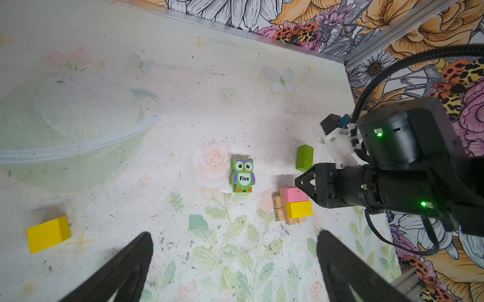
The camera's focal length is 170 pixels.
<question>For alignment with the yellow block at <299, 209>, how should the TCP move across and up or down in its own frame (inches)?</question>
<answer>5.5 inches to the right and 7.6 inches down</answer>
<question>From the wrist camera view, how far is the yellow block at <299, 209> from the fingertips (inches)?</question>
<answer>approximately 12.5 inches</answer>
